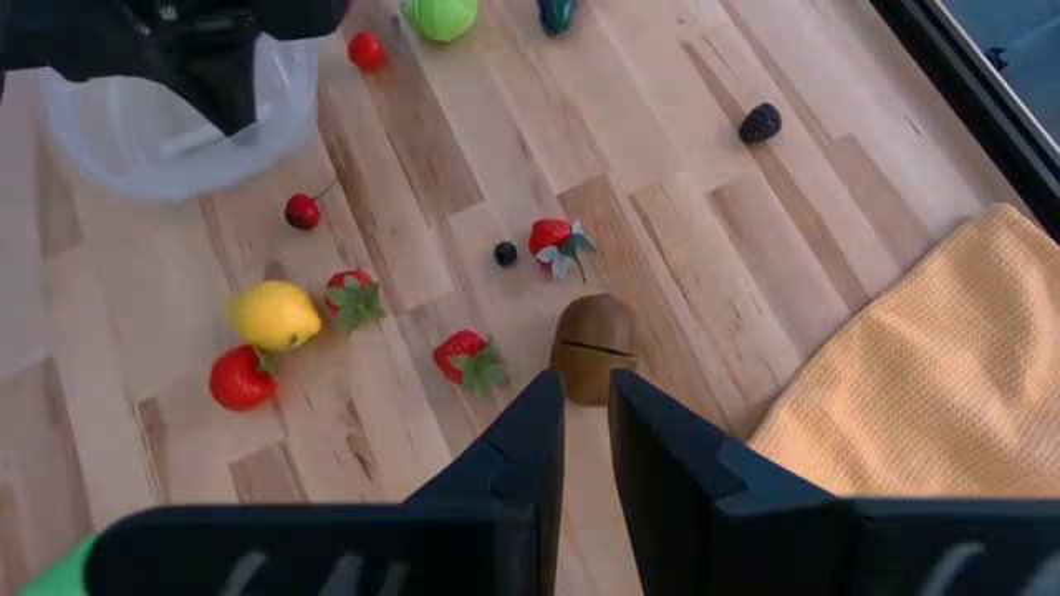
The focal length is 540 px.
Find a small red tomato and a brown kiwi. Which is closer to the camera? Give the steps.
Small red tomato: pixel (366, 50), depth ≈ 38.5 cm
Brown kiwi: pixel (593, 345), depth ≈ 29.7 cm
Compare the depths: 29.7 < 38.5
Closer to the camera: brown kiwi
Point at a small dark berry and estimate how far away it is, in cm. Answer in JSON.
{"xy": [505, 254], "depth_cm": 35.0}
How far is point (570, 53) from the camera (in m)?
0.40
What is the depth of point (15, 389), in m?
0.36
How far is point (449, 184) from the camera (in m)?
0.38
